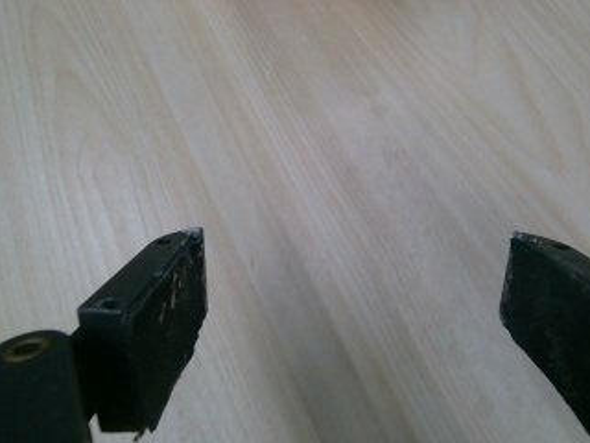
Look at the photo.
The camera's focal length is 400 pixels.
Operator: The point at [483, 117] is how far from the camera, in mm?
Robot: About 170 mm
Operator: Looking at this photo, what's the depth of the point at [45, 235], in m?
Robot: About 0.164 m
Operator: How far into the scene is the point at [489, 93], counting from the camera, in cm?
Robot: About 17.4 cm
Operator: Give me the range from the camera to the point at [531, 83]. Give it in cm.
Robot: About 17.4 cm
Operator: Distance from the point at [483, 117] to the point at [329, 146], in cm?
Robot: About 6.9 cm
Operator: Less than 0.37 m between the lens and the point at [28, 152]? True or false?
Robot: True
